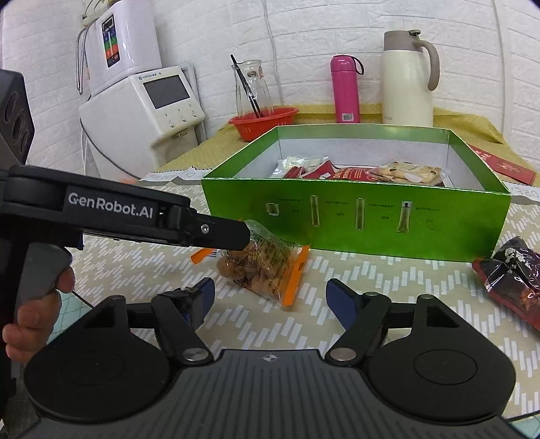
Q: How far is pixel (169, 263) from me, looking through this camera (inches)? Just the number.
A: 9.6
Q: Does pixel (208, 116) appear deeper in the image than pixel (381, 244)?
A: yes
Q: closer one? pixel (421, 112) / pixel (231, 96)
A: pixel (421, 112)
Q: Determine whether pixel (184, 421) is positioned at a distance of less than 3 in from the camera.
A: yes
